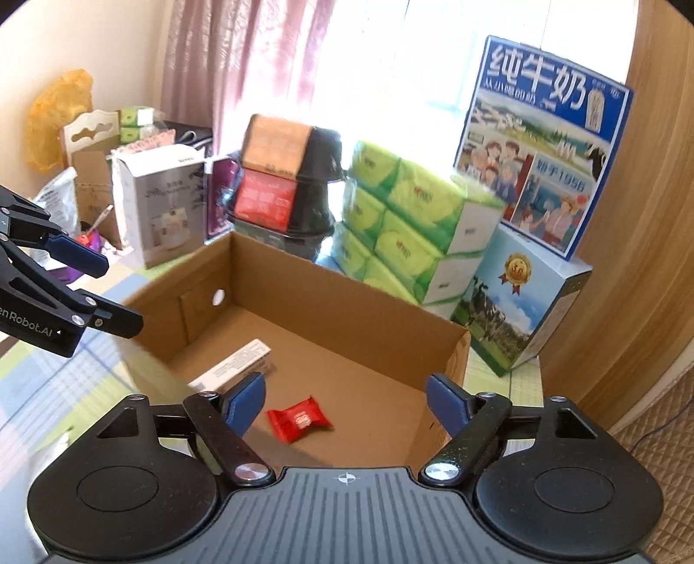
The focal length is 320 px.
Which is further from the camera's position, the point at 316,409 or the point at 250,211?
the point at 250,211

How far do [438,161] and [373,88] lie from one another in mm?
1140

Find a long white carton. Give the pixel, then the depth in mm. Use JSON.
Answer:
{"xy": [238, 364], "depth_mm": 363}

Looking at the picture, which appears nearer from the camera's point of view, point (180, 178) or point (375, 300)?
point (375, 300)

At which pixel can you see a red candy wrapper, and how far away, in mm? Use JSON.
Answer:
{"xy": [299, 418], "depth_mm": 347}

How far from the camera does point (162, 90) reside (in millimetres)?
1341

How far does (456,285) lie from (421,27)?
1.431 metres

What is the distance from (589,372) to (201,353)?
0.810 meters

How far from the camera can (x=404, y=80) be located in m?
1.258

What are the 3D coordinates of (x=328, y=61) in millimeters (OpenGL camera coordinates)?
(-78, 1005, -1097)

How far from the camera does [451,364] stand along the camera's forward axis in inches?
13.37

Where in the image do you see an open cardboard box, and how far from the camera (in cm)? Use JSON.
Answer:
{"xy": [329, 299], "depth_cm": 40.7}

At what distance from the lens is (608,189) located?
401mm

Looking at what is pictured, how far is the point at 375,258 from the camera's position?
1.683 feet

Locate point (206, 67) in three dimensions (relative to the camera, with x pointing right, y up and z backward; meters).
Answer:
(-0.724, 1.202, -1.239)

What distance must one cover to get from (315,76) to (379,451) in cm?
136.7

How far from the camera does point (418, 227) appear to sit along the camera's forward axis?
1.360 feet

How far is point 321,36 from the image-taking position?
101.8 centimetres

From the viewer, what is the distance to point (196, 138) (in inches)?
48.90

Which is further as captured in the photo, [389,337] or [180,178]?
[180,178]
